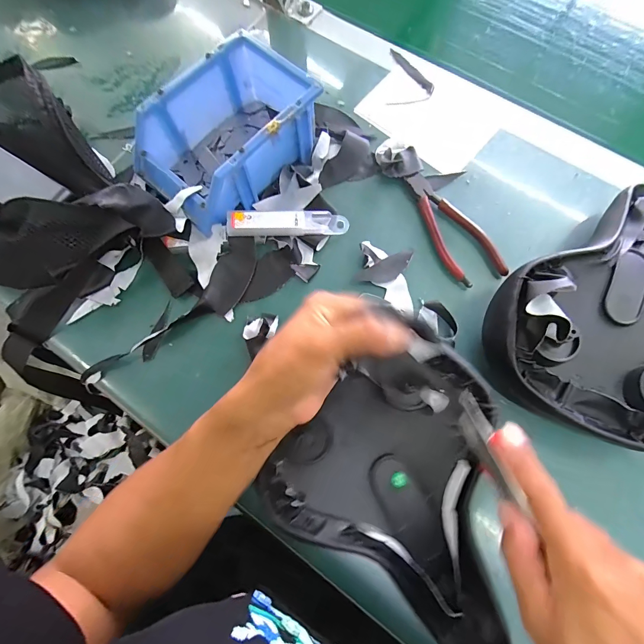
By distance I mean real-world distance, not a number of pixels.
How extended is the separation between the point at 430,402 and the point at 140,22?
664 mm

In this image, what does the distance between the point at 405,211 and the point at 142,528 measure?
368 millimetres

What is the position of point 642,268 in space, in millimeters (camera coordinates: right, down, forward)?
(286, -48, 304)

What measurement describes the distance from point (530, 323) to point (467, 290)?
0.264 feet

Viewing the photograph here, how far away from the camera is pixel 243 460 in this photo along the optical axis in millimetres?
230

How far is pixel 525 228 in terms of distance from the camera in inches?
14.53

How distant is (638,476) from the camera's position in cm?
30.0

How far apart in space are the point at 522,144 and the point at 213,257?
0.380 metres

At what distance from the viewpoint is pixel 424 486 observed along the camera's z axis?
0.840ft

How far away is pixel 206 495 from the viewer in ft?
0.780

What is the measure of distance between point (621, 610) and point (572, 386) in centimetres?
17.2

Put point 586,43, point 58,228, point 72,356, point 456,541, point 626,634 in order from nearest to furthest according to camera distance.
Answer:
point 626,634 → point 456,541 → point 58,228 → point 72,356 → point 586,43

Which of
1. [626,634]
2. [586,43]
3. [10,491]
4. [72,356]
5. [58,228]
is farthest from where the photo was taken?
[10,491]

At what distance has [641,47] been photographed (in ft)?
1.478

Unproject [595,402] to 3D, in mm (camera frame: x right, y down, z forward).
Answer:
(224, 66, 279)

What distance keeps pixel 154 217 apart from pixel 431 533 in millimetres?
365

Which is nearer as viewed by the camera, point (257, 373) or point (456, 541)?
point (257, 373)

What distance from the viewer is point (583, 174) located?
0.386 metres

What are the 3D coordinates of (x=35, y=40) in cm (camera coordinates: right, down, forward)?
(-39.0, -38.4, 46.5)

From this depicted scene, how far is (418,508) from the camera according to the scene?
0.254 m

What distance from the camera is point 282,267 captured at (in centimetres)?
35.9

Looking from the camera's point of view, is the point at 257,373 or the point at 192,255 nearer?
the point at 257,373

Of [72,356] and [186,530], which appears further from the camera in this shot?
[72,356]
